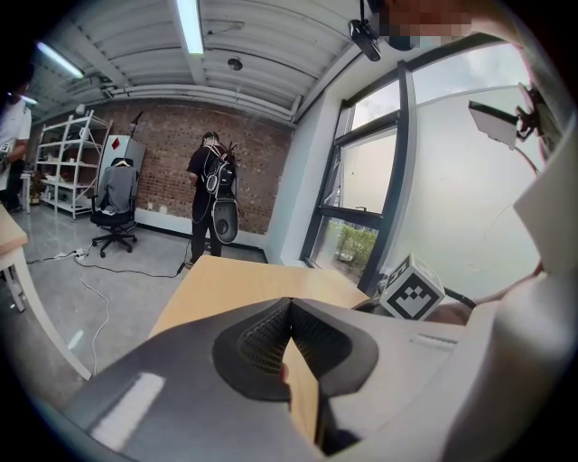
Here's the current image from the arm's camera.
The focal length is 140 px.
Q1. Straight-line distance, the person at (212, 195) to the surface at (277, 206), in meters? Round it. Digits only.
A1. 1.2

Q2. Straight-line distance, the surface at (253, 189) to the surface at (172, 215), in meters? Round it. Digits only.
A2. 1.6

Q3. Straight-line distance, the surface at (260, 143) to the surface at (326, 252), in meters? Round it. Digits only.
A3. 2.1

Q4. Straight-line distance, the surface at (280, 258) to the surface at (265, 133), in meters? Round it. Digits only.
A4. 2.2

